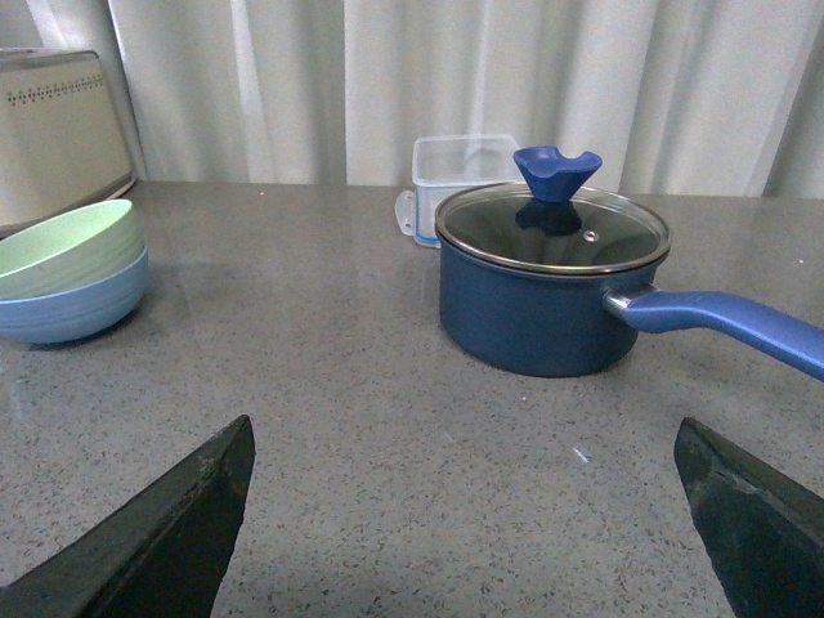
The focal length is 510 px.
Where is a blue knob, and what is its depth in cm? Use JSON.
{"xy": [554, 177], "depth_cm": 33.9}
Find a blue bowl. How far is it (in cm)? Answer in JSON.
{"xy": [72, 314], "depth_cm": 36.7}
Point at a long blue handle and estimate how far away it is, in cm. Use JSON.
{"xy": [777, 334], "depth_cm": 24.2}
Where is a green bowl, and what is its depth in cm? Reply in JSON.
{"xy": [72, 250], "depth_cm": 34.6}
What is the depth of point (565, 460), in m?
0.298
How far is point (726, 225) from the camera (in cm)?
61.7
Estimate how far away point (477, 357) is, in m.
0.381
